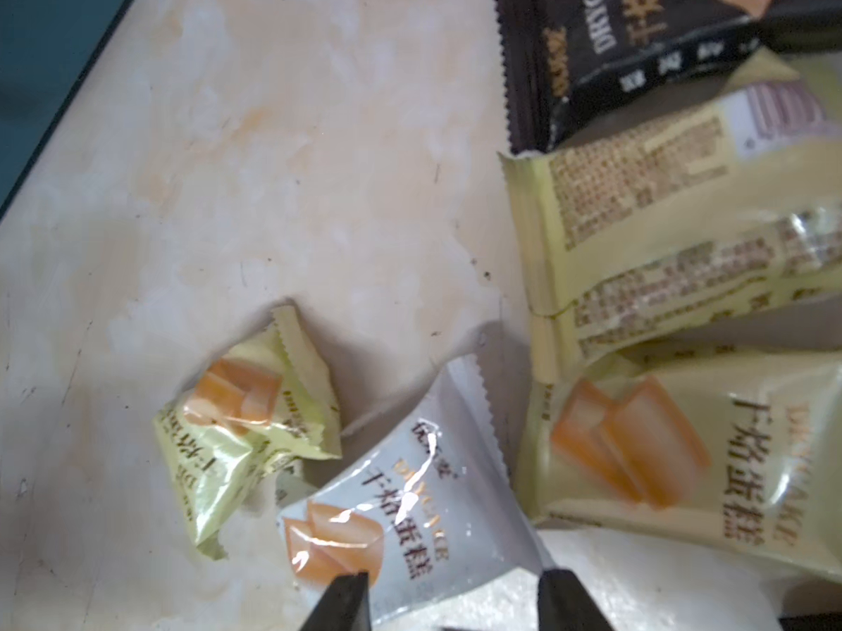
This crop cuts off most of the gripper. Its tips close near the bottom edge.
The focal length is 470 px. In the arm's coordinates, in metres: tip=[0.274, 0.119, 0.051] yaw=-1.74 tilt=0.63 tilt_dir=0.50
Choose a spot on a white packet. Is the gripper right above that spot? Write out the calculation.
White packet: pixel (416, 519)
Where the gripper would land: (493, 556)
Offset right in the picture ~ -0.021 m
Offset up in the picture ~ 0.006 m
Picture right, in the arm's axes = (cos(yaw), sin(yaw)) = (cos(-1.74), sin(-1.74)) = (-0.168, -0.986)
Picture up, in the arm's axes = (-sin(yaw), cos(yaw)) = (0.986, -0.168)
Move = offset right * picture right + offset up * picture up = -0.021 * (-0.168, -0.986) + 0.006 * (0.986, -0.168) = (0.009, 0.020) m
New position = tip + move = (0.274, 0.119) + (0.009, 0.020) = (0.283, 0.139) m
Distance to move = sqrt(0.009**2 + 0.020**2) = 0.022 m
Lined up (within 0.02 m)? 0.022 >= 0.02, so no
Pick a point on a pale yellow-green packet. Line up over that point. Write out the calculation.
Pale yellow-green packet: pixel (754, 451)
Where the gripper would land: (493, 556)
Offset right in the picture ~ 0.057 m
Offset up in the picture ~ 0.029 m
Picture right, in the arm's axes = (cos(yaw), sin(yaw)) = (cos(-1.74), sin(-1.74)) = (-0.168, -0.986)
Picture up, in the arm's axes = (-sin(yaw), cos(yaw)) = (0.986, -0.168)
Move = offset right * picture right + offset up * picture up = 0.057 * (-0.168, -0.986) + 0.029 * (0.986, -0.168) = (0.019, -0.061) m
New position = tip + move = (0.274, 0.119) + (0.019, -0.061) = (0.293, 0.058) m
Distance to move = sqrt(0.019**2 + (-0.061)**2) = 0.064 m
Lined up before moving (within 0.02 m)? 0.064 >= 0.02, so no
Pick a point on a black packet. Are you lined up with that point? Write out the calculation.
Black packet: pixel (614, 26)
Where the gripper would land: (493, 556)
Offset right in the picture ~ 0.030 m
Offset up in the picture ~ 0.115 m
Picture right, in the arm's axes = (cos(yaw), sin(yaw)) = (cos(-1.74), sin(-1.74)) = (-0.168, -0.986)
Picture up, in the arm's axes = (-sin(yaw), cos(yaw)) = (0.986, -0.168)
Move = offset right * picture right + offset up * picture up = 0.030 * (-0.168, -0.986) + 0.115 * (0.986, -0.168) = (0.108, -0.049) m
New position = tip + move = (0.274, 0.119) + (0.108, -0.049) = (0.382, 0.070) m
Distance to move = sqrt(0.108**2 + (-0.049)**2) = 0.119 m
Lined up (within 0.02 m)? 0.119 >= 0.02, so no
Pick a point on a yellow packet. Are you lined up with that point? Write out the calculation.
Yellow packet: pixel (745, 205)
Where the gripper would land: (493, 556)
Offset right in the picture ~ 0.053 m
Offset up in the picture ~ 0.073 m
Picture right, in the arm's axes = (cos(yaw), sin(yaw)) = (cos(-1.74), sin(-1.74)) = (-0.168, -0.986)
Picture up, in the arm's axes = (-sin(yaw), cos(yaw)) = (0.986, -0.168)
Move = offset right * picture right + offset up * picture up = 0.053 * (-0.168, -0.986) + 0.073 * (0.986, -0.168) = (0.063, -0.065) m
New position = tip + move = (0.274, 0.119) + (0.063, -0.065) = (0.337, 0.054) m
Distance to move = sqrt(0.063**2 + (-0.065)**2) = 0.091 m
Lined up (within 0.02 m)? 0.091 >= 0.02, so no
